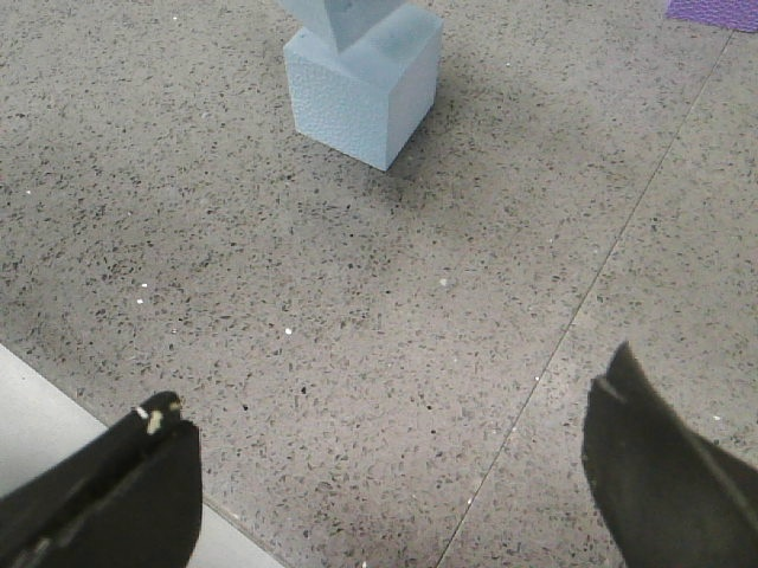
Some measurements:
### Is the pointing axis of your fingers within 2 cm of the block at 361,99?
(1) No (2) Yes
(1) No

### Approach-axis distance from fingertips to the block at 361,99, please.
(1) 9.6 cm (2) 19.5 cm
(2) 19.5 cm

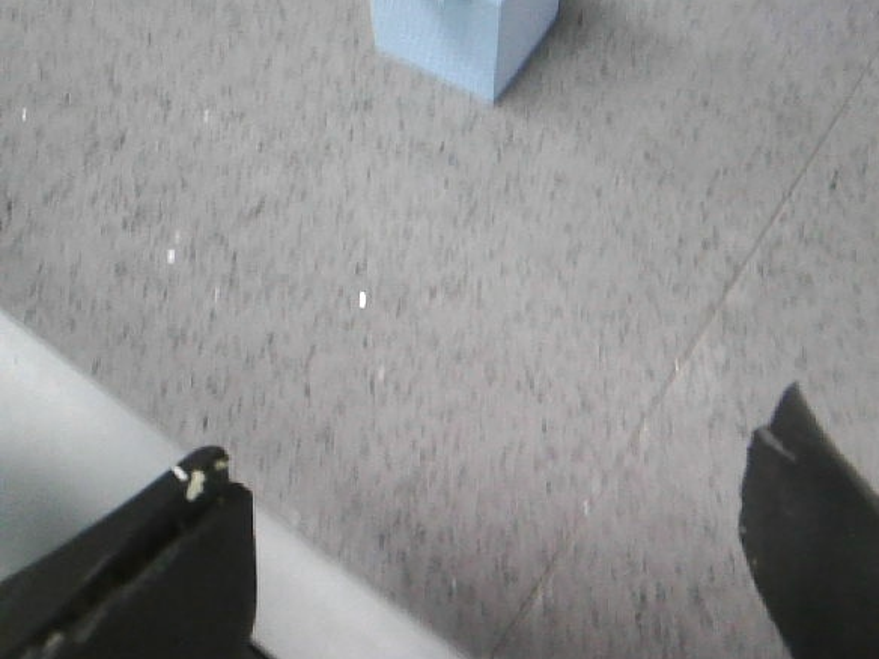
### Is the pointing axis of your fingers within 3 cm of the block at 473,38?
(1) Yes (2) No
(2) No

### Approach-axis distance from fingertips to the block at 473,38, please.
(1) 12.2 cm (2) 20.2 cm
(2) 20.2 cm

